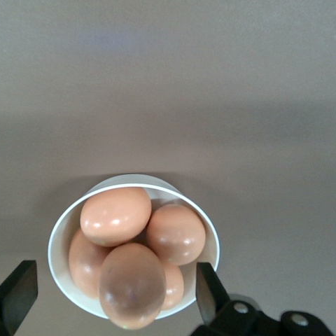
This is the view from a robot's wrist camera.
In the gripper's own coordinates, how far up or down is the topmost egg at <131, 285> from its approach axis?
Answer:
0.7 cm down.
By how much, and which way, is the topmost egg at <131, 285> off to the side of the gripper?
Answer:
That's 0.8 cm right.
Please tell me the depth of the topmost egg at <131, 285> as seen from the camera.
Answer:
Roughly 15.7 cm.
